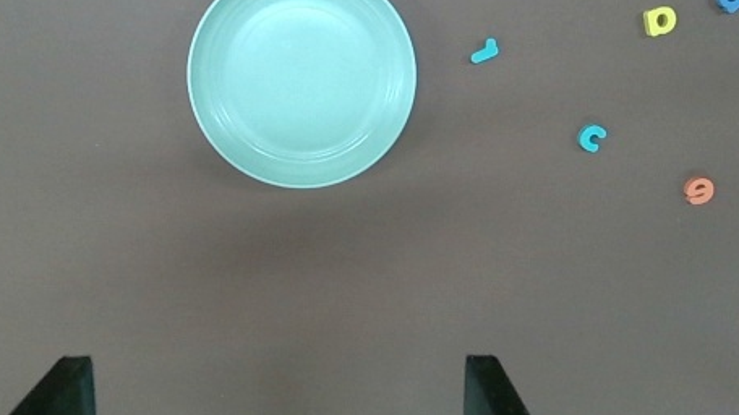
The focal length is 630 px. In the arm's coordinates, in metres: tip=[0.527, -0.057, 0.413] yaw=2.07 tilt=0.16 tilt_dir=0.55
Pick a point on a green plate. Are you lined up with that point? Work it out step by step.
Green plate: at (303, 64)
Where the gripper would land: (304, 90)
Error right in the picture ≈ 0.000 m
Error up in the picture ≈ 0.023 m
Picture right, in the arm's axes = (cos(yaw), sin(yaw)) = (cos(2.07), sin(2.07)) = (-0.479, 0.878)
Picture up, in the arm's axes = (-sin(yaw), cos(yaw)) = (-0.878, -0.479)
Move = error right * picture right + error up * picture up = 0.000 * (-0.479, 0.878) + 0.023 * (-0.878, -0.479) = (-0.020, -0.011) m
Goal = tip + move = (0.527, -0.057) + (-0.020, -0.011) = (0.507, -0.068) m
Length of the move = sqrt((-0.020)^2 + (-0.011)^2) = 0.023 m
Lined up (within 0.02 m)? 0.023 >= 0.02, so no
